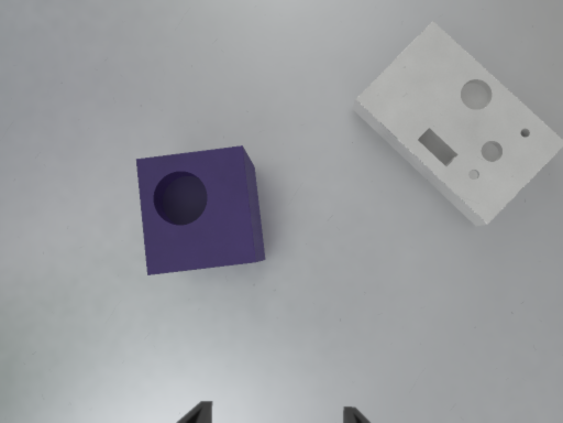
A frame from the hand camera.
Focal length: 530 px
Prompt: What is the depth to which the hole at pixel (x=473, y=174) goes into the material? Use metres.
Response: 0.003 m

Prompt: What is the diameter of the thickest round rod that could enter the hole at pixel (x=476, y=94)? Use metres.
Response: 0.021 m

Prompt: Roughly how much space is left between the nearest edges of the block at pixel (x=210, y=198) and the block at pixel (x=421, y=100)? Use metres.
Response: 0.083 m

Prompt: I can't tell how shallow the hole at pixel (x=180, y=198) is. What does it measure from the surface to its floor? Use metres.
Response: 0.021 m

